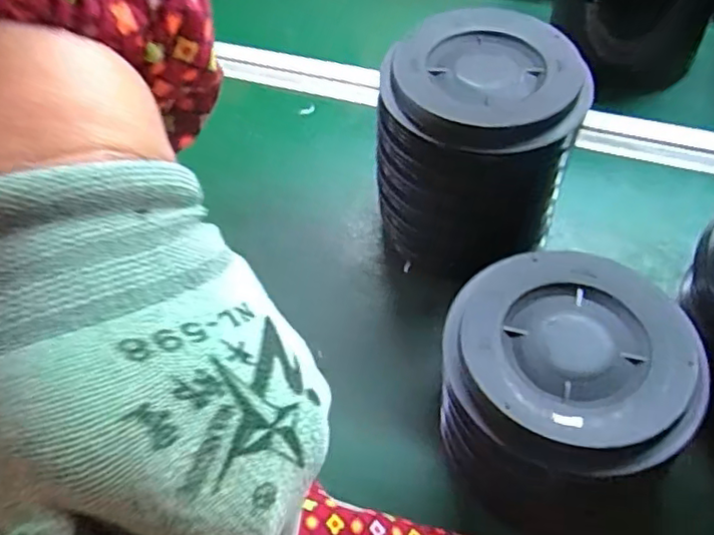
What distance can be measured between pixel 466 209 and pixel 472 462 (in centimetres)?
15.3

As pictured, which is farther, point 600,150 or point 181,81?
point 600,150

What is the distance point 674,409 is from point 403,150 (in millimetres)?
196

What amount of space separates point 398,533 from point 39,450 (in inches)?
8.38

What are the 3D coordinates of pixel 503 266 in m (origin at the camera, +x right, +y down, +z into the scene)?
(0.080, 0.000, 0.340)

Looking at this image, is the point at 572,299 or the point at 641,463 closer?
the point at 641,463

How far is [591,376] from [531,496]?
105 mm

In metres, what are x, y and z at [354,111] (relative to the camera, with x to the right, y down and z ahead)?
(-0.002, -0.138, 0.549)

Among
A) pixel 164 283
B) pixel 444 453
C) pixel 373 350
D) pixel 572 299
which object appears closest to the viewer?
pixel 164 283

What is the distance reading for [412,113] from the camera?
13.70 inches

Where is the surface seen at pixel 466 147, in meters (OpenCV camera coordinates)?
(0.060, -0.065, 0.338)

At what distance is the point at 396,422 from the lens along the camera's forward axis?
0.40 metres

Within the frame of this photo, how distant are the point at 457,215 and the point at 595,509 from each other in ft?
0.61

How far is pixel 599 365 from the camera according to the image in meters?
0.30

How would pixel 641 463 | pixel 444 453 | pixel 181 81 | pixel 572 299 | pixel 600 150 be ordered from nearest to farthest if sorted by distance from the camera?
pixel 181 81
pixel 641 463
pixel 572 299
pixel 444 453
pixel 600 150

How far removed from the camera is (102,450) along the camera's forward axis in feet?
0.38

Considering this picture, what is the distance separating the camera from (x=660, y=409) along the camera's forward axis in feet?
0.92

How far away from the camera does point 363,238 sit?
47.7 centimetres

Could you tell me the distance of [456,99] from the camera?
0.35 metres

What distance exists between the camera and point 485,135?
334 millimetres

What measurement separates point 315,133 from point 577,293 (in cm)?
30.0

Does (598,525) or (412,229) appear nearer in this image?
(598,525)

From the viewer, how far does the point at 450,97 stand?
1.154 ft
